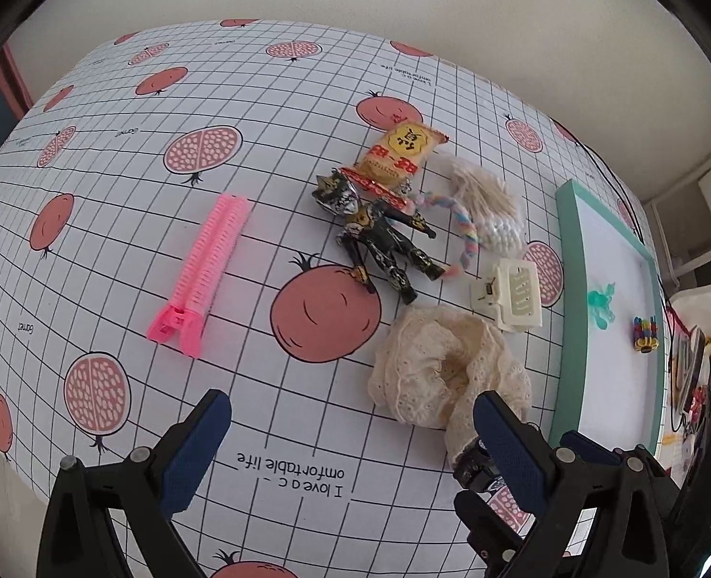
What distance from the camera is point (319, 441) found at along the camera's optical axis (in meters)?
0.18

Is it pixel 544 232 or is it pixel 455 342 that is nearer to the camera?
pixel 455 342

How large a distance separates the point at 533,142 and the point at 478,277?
300 mm

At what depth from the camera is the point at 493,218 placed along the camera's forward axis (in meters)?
0.24

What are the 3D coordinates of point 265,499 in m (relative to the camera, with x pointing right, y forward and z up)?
(-0.060, 0.152, -0.139)

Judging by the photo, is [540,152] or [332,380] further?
[540,152]

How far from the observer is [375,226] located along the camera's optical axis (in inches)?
8.40

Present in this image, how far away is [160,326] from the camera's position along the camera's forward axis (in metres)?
0.17

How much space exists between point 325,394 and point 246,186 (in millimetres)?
179

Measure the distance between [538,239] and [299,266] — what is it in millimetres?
250

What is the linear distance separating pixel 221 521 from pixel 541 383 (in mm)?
281

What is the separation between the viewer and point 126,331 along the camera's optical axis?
0.17 m

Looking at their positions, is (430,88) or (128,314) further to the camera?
(430,88)

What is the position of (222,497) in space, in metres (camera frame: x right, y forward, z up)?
(-0.089, 0.145, -0.138)

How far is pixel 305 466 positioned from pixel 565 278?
11.97 inches

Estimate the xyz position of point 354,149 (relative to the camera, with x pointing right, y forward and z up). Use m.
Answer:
(0.000, 0.266, 0.138)

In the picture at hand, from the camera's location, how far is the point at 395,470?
0.573ft

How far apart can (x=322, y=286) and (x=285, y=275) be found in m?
0.03

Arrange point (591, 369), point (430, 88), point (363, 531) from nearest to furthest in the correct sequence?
1. point (363, 531)
2. point (591, 369)
3. point (430, 88)

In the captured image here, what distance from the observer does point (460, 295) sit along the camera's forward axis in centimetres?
22.7

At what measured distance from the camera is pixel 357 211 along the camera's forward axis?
0.21 meters

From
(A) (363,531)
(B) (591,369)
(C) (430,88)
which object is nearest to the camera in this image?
(A) (363,531)

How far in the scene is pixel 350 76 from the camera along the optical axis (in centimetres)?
32.1
